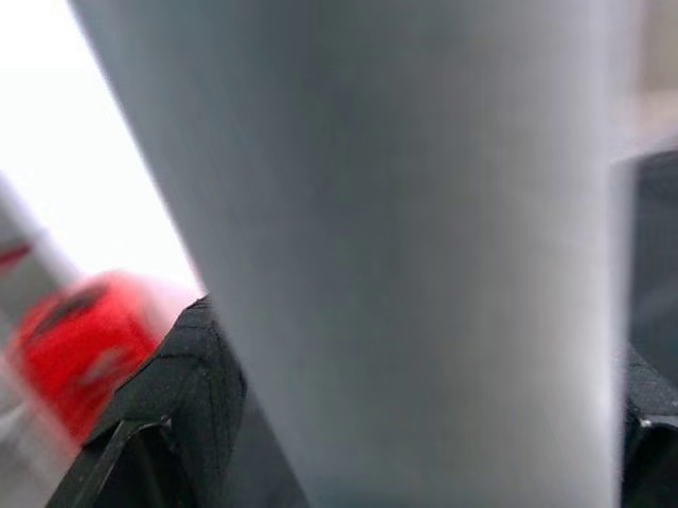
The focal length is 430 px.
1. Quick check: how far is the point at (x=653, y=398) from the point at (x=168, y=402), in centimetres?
7.1
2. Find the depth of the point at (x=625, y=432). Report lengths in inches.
2.4
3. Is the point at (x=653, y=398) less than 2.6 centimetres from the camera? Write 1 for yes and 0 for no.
0
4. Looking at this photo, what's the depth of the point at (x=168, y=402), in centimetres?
6.1
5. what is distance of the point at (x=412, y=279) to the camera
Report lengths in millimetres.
45
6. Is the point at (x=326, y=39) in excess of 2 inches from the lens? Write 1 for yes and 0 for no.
0
